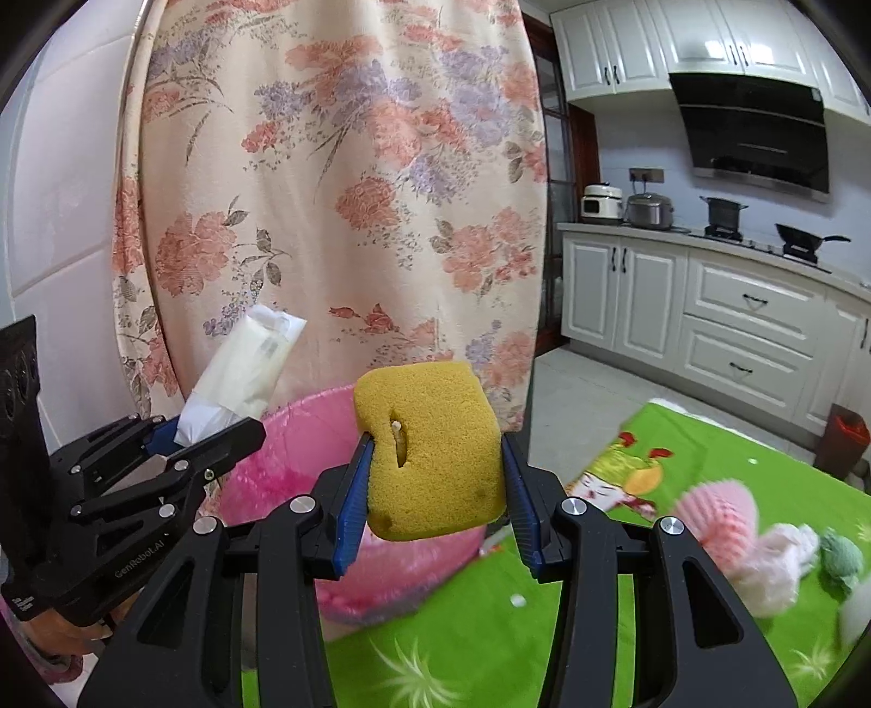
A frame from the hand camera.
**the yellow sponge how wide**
4.3cm

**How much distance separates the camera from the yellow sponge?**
10.3cm

